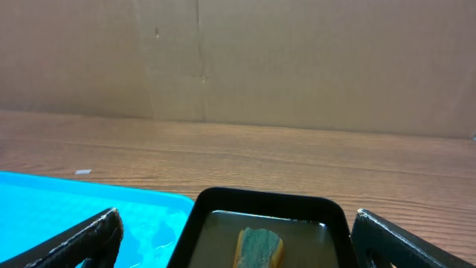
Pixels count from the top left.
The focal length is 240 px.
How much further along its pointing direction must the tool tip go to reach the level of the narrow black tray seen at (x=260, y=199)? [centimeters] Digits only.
19.3
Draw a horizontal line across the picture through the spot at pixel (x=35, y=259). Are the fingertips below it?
No
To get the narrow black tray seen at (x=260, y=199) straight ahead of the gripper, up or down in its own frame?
down
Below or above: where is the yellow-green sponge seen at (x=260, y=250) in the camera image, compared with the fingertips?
Below
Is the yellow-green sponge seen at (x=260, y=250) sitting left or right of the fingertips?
right
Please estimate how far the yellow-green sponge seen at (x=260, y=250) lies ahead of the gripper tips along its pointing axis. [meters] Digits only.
0.118
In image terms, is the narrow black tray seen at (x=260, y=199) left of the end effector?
No
